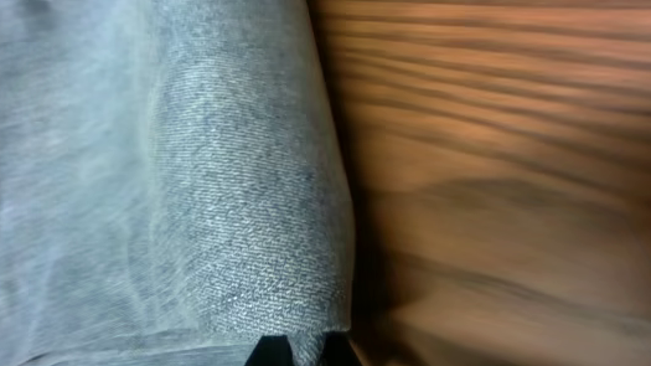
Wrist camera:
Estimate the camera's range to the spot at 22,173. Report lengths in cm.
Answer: Approx. 16.9 cm.
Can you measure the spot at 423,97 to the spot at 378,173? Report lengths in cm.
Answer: Approx. 2.1 cm.
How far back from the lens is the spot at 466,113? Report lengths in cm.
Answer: Approx. 9.1 cm.
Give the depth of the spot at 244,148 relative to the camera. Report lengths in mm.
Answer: Approx. 95 mm.
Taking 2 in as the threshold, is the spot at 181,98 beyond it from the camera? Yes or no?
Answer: Yes.
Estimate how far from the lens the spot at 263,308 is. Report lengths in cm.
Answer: Approx. 8.4 cm.
